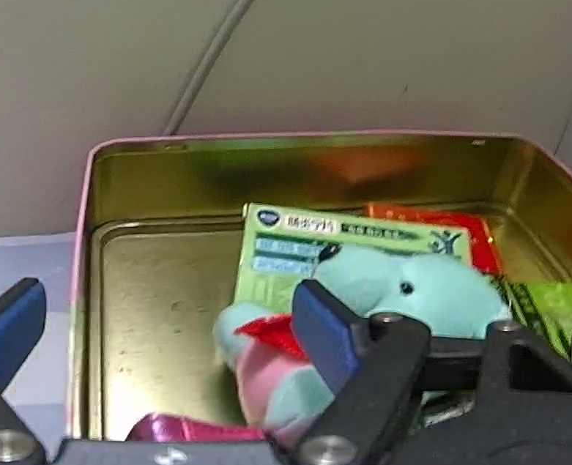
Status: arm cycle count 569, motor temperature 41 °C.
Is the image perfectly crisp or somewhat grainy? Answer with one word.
Grainy
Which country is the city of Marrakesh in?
Morocco
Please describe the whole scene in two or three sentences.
An open tin with a shiny gold-coloured inside holds a teal plush toy, a green box with printed text, a red packet and a few other colourful items. Dark gripper parts with blue pads are visible in the foreground. Behind the tin is a plain greyish surface.
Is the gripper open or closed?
It is open.
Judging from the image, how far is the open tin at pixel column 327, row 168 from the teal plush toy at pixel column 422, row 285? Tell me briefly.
Roughly 140mm.
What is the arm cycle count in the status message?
The arm cycle count is 569.
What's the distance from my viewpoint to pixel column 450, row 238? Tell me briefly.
263mm.
